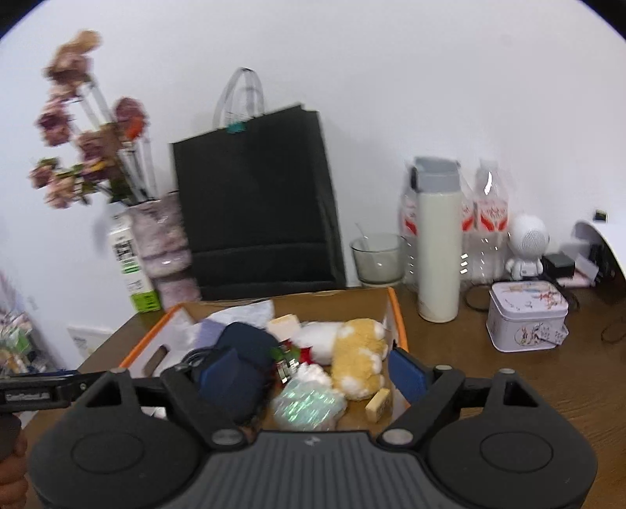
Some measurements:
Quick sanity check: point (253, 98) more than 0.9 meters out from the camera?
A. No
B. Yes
A
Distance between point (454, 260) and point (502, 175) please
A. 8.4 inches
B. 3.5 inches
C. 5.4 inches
A
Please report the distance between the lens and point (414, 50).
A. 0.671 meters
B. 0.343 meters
B
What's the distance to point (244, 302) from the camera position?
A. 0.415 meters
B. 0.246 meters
A
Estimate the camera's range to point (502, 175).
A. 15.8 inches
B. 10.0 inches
A
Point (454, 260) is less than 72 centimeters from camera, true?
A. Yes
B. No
A
